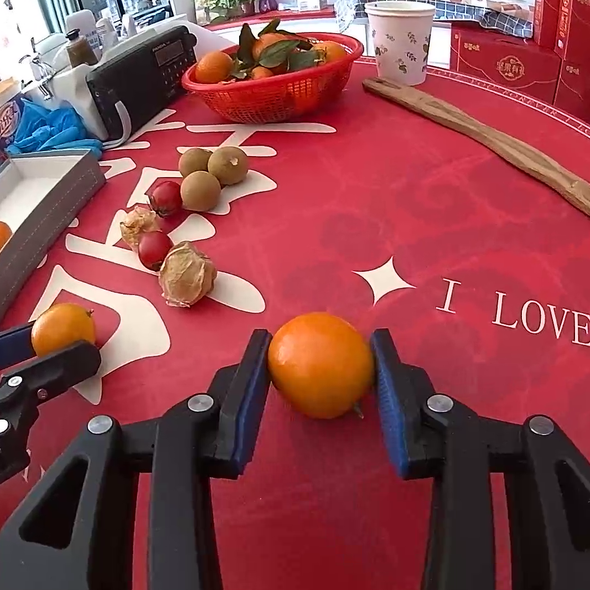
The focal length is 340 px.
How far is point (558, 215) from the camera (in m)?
0.173
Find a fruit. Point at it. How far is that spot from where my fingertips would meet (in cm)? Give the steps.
Where the fingertips would meet: pixel (323, 345), depth: about 12.9 cm
Fruit: pixel (319, 357), depth: about 9.6 cm
Ahead = object depth - fingertip depth = 9.6 - 12.9 = -3.3 cm
Right of the fingertips: about -0.2 cm
Down from the fingertips: about -0.6 cm
Total distance = sqrt(ahead^2 + right^2 + down^2) = sqrt((-3.3)^2 + (-0.2)^2 + (-0.6)^2) = 3.4 cm
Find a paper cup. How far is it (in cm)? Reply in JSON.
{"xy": [399, 23], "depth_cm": 25.9}
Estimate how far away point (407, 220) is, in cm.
18.3
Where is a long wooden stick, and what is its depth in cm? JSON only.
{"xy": [586, 198], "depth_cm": 16.9}
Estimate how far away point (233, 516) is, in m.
0.094
